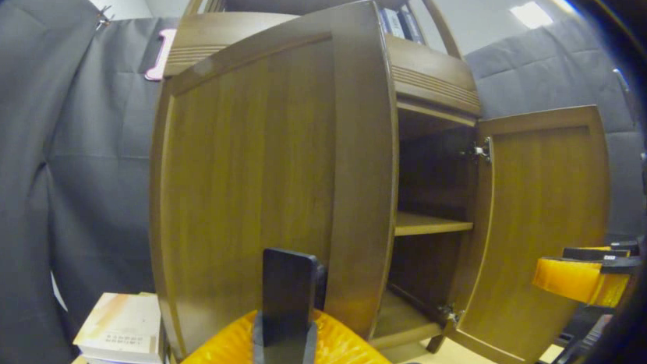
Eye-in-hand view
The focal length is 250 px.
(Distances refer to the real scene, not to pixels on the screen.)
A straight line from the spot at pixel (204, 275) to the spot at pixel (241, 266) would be 3cm long.
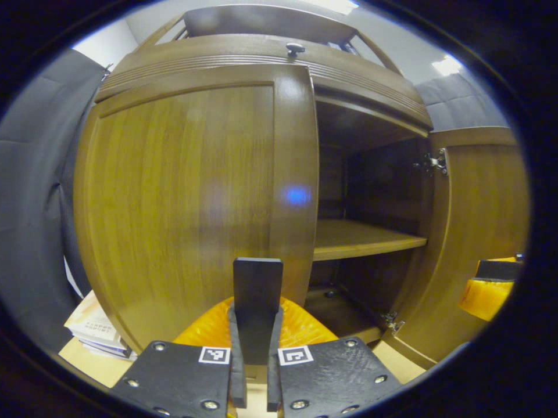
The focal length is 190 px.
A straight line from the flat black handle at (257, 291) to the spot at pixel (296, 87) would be 21cm long.
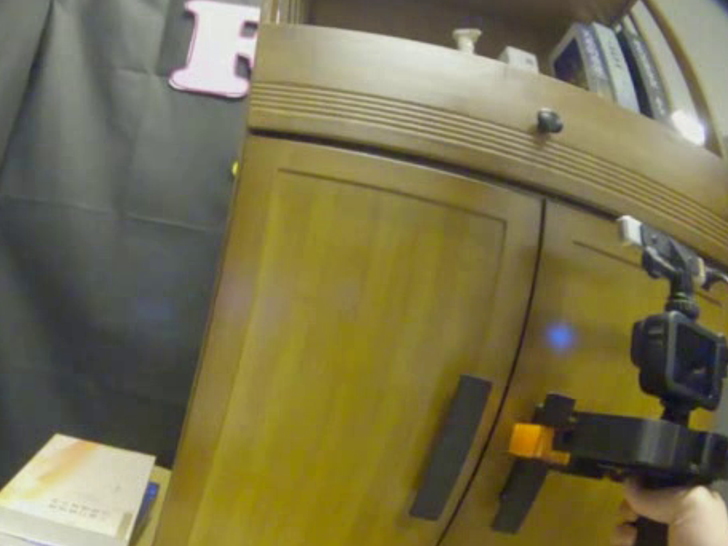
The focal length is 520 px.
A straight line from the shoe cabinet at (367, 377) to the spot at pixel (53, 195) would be 91cm long.
